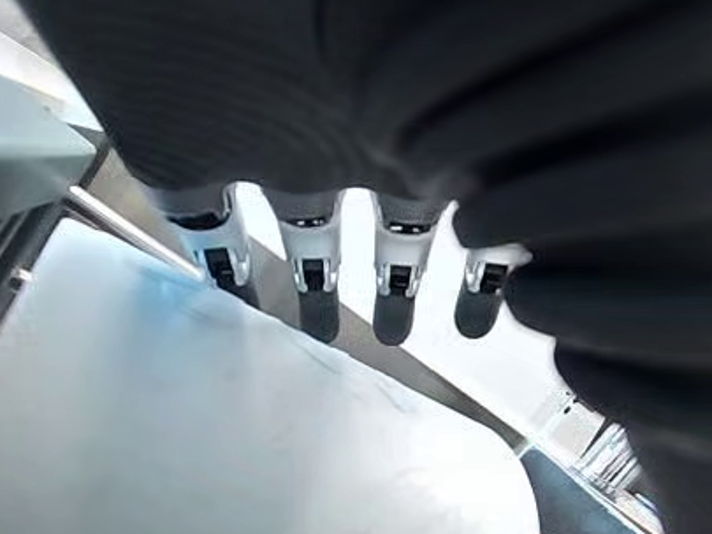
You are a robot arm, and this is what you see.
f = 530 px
Measured in 3D, the distance from the cup located at x=220, y=492 to the point at x=30, y=382 is four centimetres.
Between the point at x=275, y=123 and the point at x=333, y=441, the greater distance from the camera belongs to the point at x=333, y=441.
In camera coordinates, the cup located at x=220, y=492 has a depth of eight centimetres.
The camera is separated from the point at x=185, y=306 by eleven centimetres.
From where the picture was taken, the point at x=181, y=67 is about seven centimetres away.
From the lens, the point at x=647, y=436 is about seven centimetres away.
The point at x=661, y=139 and the point at x=30, y=382 differ in depth, and the closer of them is the point at x=661, y=139.
